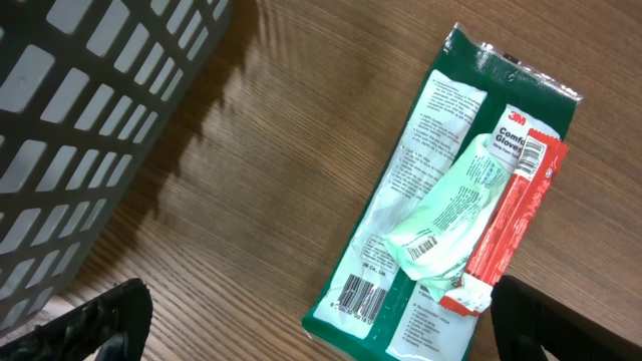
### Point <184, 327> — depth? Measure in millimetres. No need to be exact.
278

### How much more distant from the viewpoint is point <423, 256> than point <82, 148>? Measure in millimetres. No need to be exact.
55

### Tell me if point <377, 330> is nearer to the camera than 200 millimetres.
no

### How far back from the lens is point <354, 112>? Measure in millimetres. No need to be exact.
294

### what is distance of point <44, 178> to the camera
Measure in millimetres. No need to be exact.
175

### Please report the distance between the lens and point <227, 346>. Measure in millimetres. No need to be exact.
278

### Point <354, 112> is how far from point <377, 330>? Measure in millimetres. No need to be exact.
188

